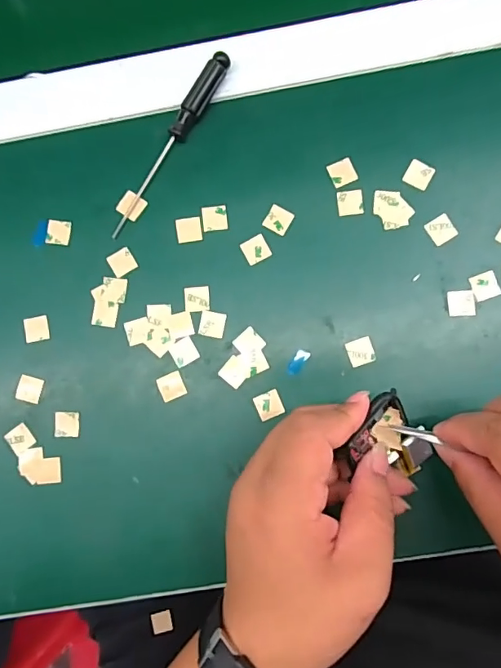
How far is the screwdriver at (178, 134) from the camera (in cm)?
30.3
